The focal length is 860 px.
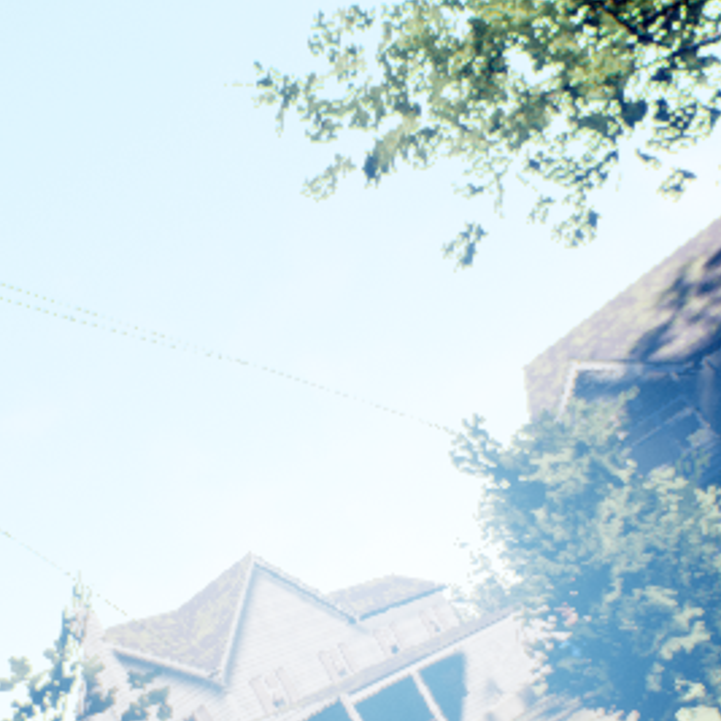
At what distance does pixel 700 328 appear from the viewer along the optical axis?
28.2 meters

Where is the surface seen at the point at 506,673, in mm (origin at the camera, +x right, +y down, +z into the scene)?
(6839, 14524, 38354)

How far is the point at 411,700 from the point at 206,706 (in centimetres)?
1092

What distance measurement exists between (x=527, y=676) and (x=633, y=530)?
31.6 metres

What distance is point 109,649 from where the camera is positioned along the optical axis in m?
34.8

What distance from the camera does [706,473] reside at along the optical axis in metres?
26.0

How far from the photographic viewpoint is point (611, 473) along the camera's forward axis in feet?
37.1

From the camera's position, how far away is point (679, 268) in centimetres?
3205

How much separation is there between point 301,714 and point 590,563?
887 inches

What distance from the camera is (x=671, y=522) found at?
411 inches

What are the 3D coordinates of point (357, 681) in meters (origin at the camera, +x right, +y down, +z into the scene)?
(-0.08, 12.70, 32.49)

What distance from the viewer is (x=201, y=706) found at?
32.4m

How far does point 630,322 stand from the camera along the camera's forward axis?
31.8 m

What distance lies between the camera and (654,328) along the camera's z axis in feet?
99.4

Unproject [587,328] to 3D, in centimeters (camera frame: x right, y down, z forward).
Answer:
(854, -97, 3403)

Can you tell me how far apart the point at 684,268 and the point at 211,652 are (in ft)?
74.1
